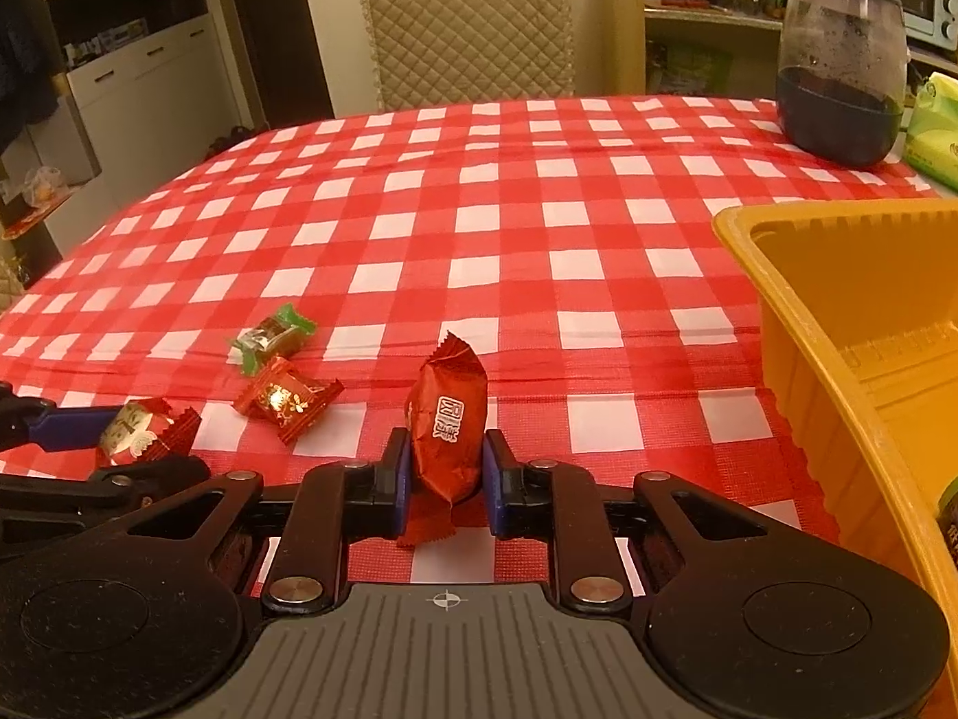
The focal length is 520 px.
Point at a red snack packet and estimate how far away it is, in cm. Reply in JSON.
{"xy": [447, 428], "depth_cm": 13.1}
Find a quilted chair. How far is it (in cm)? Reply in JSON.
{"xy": [469, 21], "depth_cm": 92.2}
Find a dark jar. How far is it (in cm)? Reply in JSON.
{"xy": [842, 77], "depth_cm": 28.3}
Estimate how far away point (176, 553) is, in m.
0.06
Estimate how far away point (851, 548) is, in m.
0.12
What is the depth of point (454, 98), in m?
1.02
